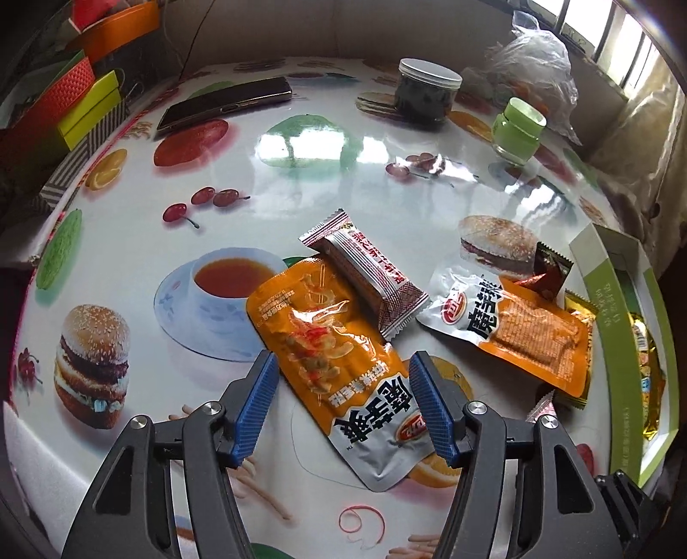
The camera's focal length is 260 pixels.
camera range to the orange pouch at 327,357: 11.8 centimetres
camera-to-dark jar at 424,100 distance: 21.7 centimetres
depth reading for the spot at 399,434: 10.7 centimetres
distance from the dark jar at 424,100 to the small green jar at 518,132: 10.5 centimetres
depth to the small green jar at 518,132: 19.3 centimetres
